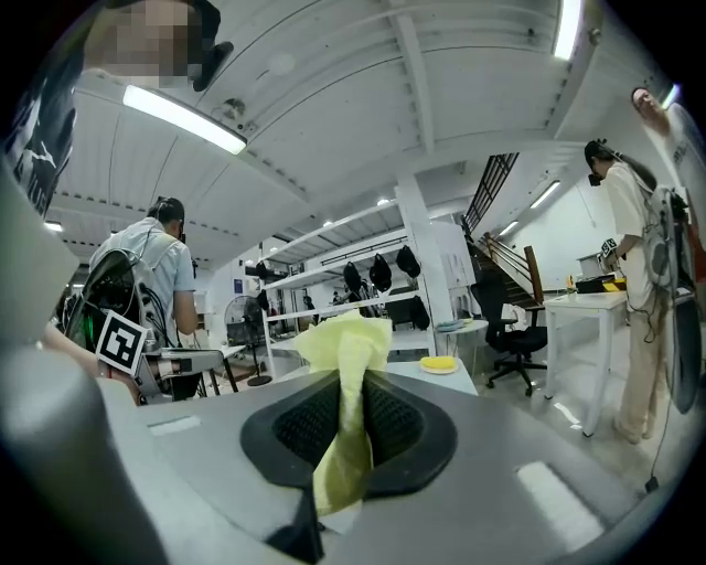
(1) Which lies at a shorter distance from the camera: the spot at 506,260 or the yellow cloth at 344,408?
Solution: yellow cloth at 344,408
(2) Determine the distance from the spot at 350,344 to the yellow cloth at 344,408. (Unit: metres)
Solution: 0.039
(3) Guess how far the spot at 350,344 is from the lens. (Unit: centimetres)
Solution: 10.0
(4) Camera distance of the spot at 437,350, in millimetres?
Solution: 1429
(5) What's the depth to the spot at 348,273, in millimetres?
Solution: 1450
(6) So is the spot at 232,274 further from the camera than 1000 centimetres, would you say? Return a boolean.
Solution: False
